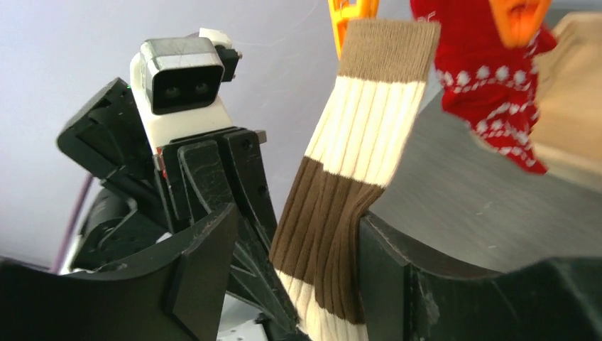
In 3D, how far are the fingertips from the sock?
(A) 168 mm
(B) 18 mm
(C) 38 mm
(D) 80 mm
(C) 38 mm
